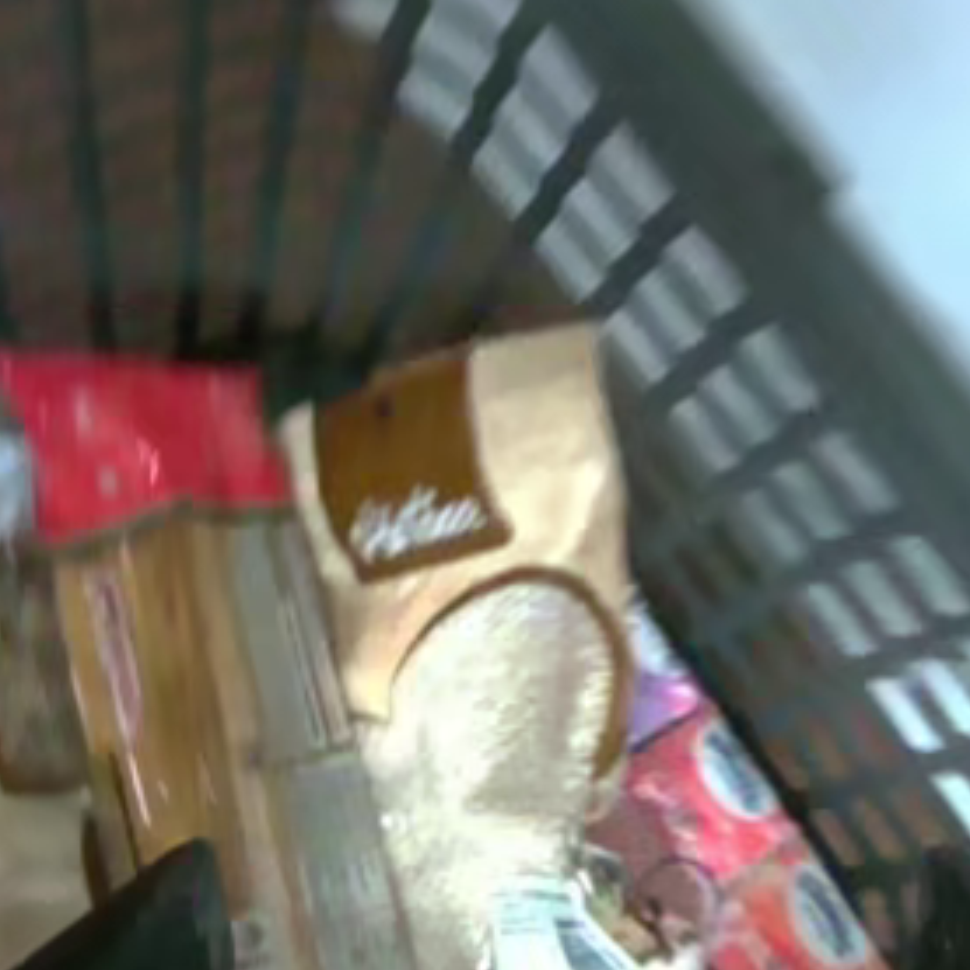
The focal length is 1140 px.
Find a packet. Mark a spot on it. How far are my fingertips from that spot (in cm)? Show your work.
Where the fingertips would meet: pixel (572, 900), depth ≈ 9.5 cm
Packet: pixel (456, 474), depth ≈ 35.0 cm
Ahead = object depth − fingertip depth = 35.0 − 9.5 = 25.5 cm
Right of the fingertips ≈ -3.6 cm
Down from the fingertips ≈ -3.7 cm
Total distance = √(ahead² + right² + down²) = √(25.5² + (-3.6)² + (-3.7)²) = 26.0 cm
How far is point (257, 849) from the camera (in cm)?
32.9
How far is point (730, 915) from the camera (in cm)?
35.4
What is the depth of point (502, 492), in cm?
34.4
